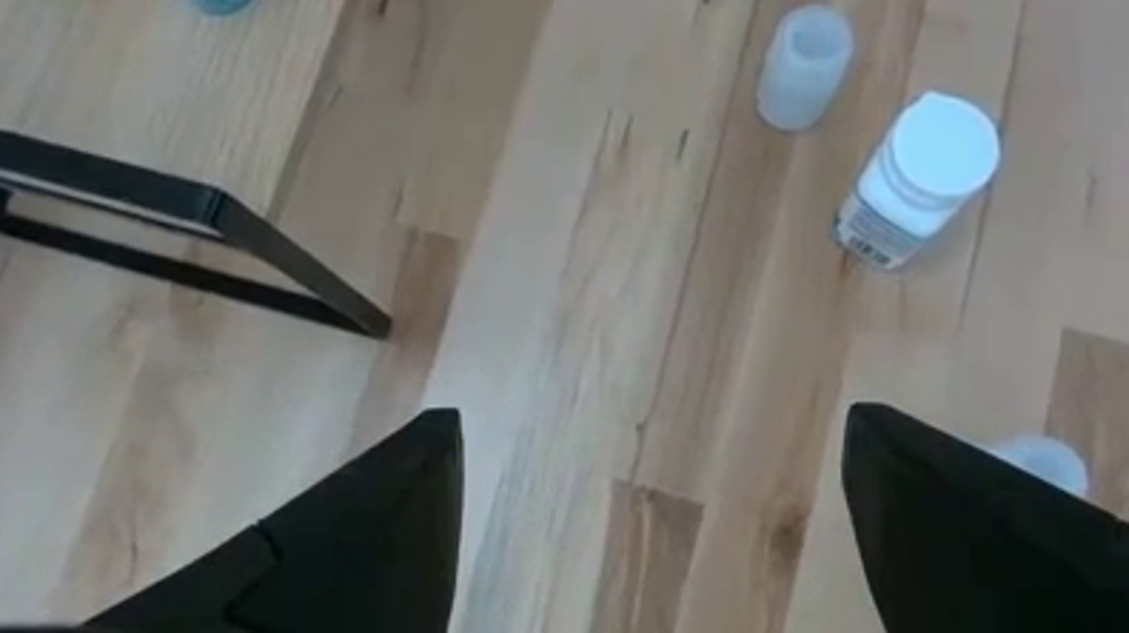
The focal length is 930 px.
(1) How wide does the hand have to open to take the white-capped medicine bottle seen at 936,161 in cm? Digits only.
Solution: 3.6
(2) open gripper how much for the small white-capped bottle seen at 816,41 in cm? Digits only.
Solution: 3.3
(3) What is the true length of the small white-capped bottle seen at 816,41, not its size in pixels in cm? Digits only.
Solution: 5.8
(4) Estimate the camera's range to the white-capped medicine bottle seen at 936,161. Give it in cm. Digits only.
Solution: 33.7
